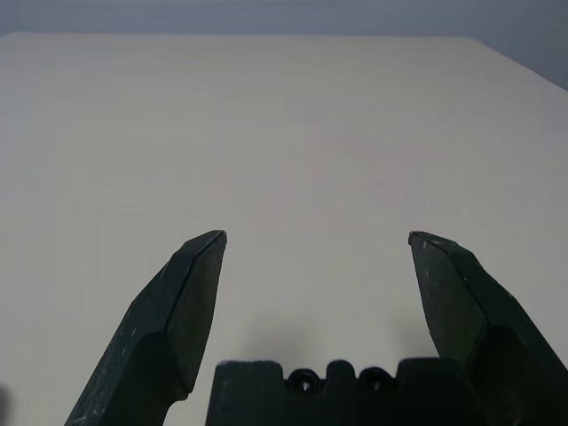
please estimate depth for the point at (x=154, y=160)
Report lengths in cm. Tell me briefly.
That's 36.0 centimeters.
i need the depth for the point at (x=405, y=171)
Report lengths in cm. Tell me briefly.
Approximately 34.4 centimeters.
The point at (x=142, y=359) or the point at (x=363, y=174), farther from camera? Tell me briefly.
The point at (x=363, y=174).
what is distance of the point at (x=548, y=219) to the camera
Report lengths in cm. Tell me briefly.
Looks like 28.2 centimeters.
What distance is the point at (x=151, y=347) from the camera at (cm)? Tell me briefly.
Close to 7.9 centimeters.
